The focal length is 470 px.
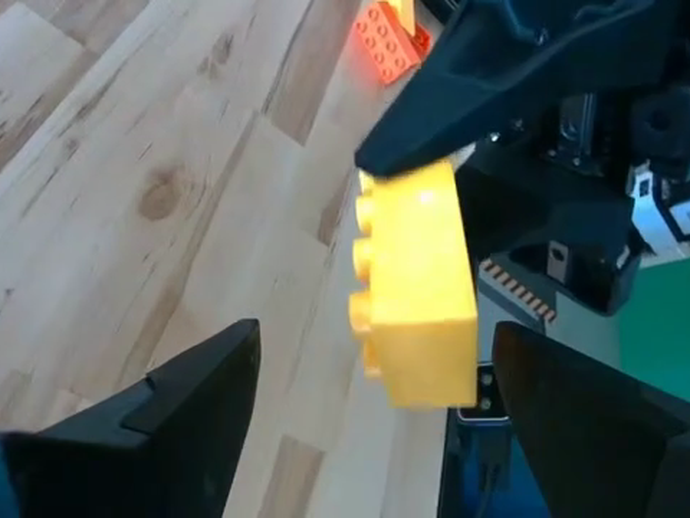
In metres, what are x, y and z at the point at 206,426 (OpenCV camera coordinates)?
(-0.021, 0.025, 0.070)

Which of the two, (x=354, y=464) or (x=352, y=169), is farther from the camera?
(x=352, y=169)

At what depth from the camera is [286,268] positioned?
301 mm

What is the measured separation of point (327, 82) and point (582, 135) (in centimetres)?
27.3

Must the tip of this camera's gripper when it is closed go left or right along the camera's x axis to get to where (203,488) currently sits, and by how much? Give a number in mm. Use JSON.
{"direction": "left", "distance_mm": 31}

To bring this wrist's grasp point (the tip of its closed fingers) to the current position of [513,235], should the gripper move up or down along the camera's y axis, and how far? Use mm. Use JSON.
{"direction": "up", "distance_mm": 27}

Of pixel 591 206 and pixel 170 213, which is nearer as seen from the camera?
pixel 591 206

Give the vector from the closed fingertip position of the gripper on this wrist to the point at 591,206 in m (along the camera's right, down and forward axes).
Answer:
(0.066, -0.036, 0.034)

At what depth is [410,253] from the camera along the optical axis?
100 mm

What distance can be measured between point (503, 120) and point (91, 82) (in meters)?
0.24

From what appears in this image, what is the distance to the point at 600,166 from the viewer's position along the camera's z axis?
5.92 inches

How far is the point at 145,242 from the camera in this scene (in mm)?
248

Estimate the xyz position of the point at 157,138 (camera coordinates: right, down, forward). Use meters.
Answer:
(-0.109, -0.070, 0.270)

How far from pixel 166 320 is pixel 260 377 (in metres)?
0.06

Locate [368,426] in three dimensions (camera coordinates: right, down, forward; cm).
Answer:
(1.6, 11.0, 30.5)

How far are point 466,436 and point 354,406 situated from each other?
98 millimetres

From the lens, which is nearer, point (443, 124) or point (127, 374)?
point (443, 124)

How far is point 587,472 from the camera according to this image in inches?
2.97

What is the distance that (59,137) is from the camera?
236 millimetres

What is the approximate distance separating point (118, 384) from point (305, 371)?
10.7 cm

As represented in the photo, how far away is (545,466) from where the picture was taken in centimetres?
8.7

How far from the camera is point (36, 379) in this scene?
7.88 inches

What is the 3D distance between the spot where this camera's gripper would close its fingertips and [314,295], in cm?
20.2

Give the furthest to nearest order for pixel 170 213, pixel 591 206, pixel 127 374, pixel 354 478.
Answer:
pixel 354 478 → pixel 170 213 → pixel 127 374 → pixel 591 206

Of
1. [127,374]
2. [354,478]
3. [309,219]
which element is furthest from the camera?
[309,219]

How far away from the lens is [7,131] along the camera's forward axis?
0.22 m

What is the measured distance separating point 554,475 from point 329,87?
0.35 m
